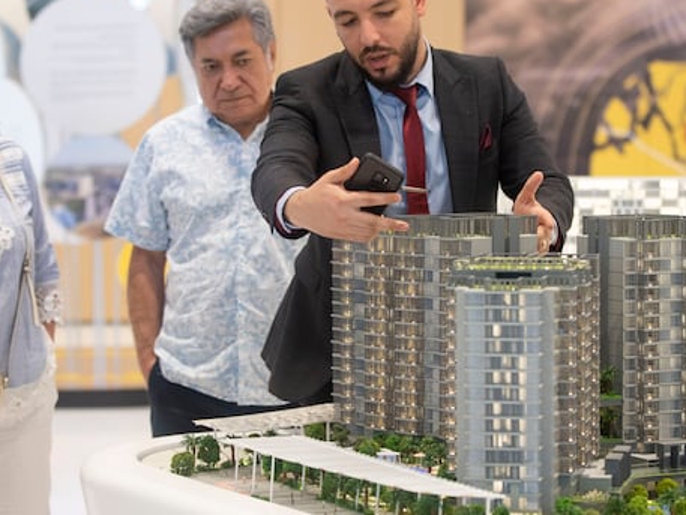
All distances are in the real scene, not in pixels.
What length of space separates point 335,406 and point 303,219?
1.07ft

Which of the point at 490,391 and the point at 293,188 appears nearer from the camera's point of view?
the point at 490,391

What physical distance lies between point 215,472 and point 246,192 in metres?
1.50

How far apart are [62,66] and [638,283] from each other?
5883mm

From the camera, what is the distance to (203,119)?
3.80 metres

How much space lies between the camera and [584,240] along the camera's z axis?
2399mm

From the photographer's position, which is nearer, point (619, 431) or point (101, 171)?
point (619, 431)

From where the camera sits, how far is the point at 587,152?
10.5 meters

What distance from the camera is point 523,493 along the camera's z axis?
1.95 metres

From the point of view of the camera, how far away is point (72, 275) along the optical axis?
26.0ft

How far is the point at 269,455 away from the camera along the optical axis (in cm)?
215

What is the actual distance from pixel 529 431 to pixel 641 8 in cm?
895

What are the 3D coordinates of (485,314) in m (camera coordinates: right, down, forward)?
(0.19, 0.08, 1.95)

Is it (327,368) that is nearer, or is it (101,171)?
(327,368)

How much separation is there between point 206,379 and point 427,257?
4.73 ft

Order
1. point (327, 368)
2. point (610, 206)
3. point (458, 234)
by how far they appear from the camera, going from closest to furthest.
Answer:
1. point (458, 234)
2. point (327, 368)
3. point (610, 206)

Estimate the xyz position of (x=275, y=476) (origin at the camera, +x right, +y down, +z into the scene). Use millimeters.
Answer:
(-101, 327, 2196)

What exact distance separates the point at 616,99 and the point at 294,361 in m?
8.02

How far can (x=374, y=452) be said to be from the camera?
7.28 ft

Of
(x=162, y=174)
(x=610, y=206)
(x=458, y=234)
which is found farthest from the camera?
(x=610, y=206)

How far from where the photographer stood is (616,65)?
10.5m

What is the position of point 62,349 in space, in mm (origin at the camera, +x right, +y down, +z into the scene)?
(-1543, 503, 8078)

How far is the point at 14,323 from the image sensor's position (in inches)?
141
